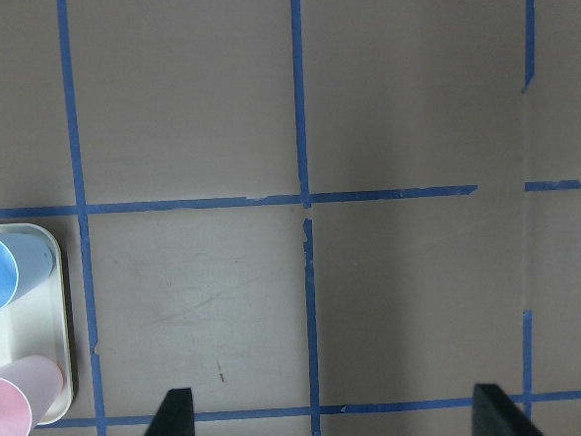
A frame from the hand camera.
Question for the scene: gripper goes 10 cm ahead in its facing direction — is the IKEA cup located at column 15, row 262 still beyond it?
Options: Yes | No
Yes
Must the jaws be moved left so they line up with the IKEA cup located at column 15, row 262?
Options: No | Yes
Yes
